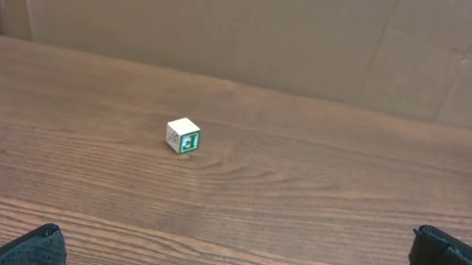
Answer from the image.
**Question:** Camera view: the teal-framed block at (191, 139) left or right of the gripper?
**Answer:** Left.

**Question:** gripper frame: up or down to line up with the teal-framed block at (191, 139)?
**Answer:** Down.

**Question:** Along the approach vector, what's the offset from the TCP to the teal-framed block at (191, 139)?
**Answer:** 28.2 cm.

